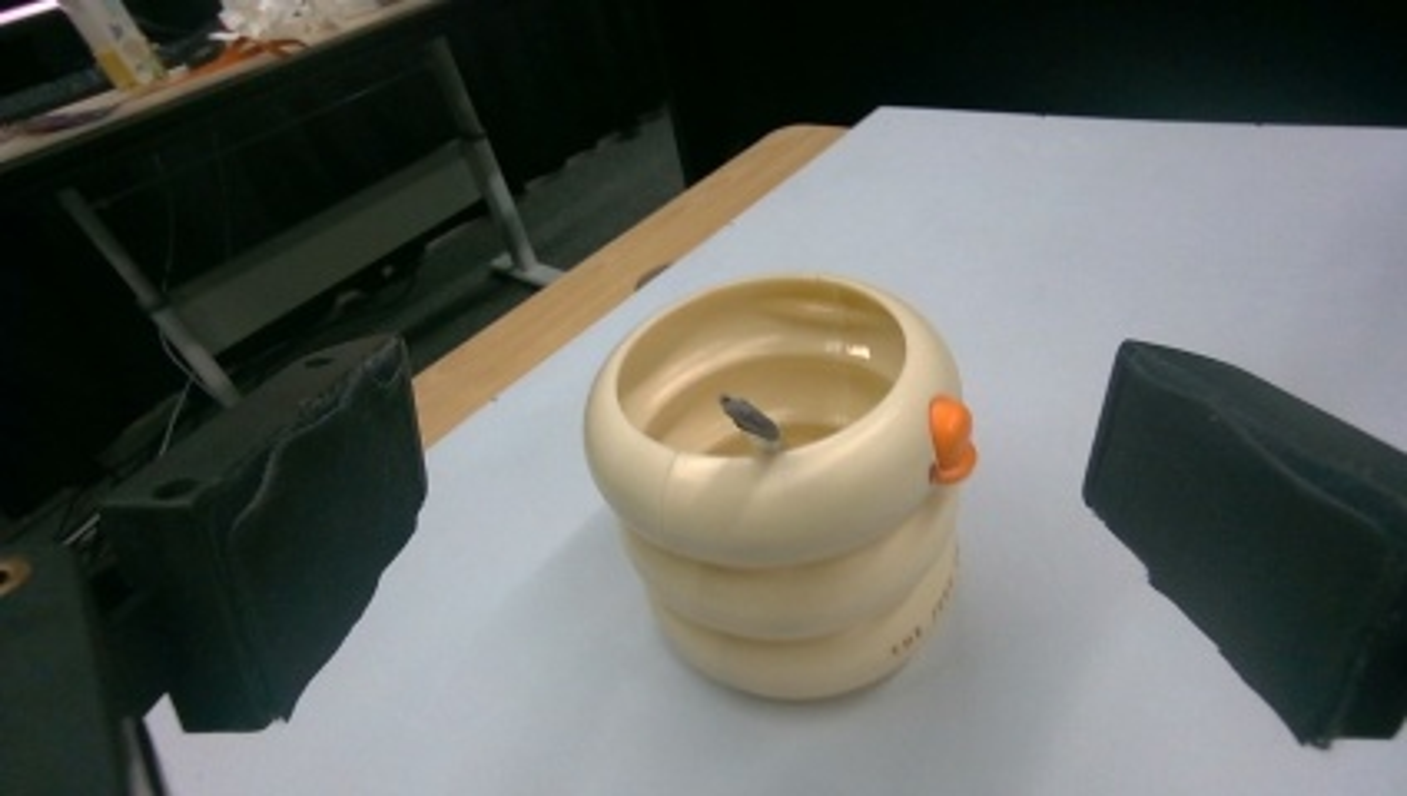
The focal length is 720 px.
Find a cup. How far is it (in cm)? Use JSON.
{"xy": [781, 548], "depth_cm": 16.9}
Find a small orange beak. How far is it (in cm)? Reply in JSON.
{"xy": [950, 439], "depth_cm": 17.0}
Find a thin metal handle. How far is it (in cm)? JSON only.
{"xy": [751, 416], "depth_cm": 15.1}
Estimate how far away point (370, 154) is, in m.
1.781
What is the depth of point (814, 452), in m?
0.164
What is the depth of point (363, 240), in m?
1.633
